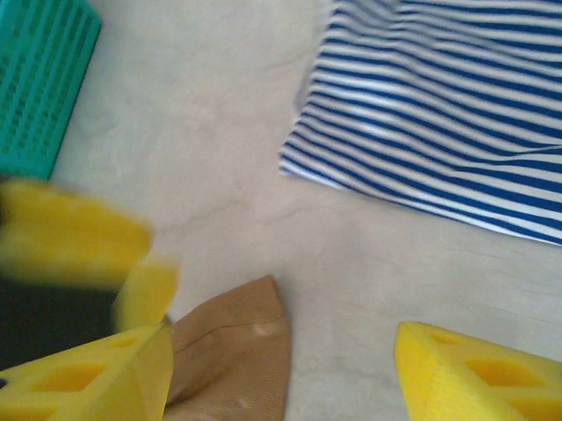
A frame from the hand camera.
### Judge whether pixel (202, 176) lies more than 70 centimeters away from the camera. Write 1 for yes and 0 for no.
0

### What depth would a depth sensor at the camera report for pixel (407, 230)?
Pixel (407, 230) sits 22.2 centimeters from the camera.

### For this image, determine the depth of pixel (25, 155).
Seen from the camera, pixel (25, 155) lies at a depth of 38.3 centimeters.

### I'm wondering how far pixel (525, 29) is from pixel (407, 230).
As the crow flies, pixel (407, 230) to pixel (525, 29) is 14.2 centimeters.

